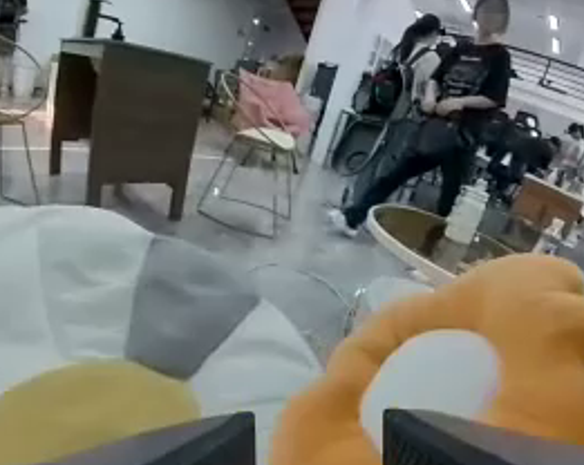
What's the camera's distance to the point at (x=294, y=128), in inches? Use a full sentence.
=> Relative to the camera, the point at (x=294, y=128) sits at a depth of 127.5 in.
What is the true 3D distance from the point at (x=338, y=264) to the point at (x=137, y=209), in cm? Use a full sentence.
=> The estimated distance from the point at (x=137, y=209) to the point at (x=338, y=264) is 104.6 cm.
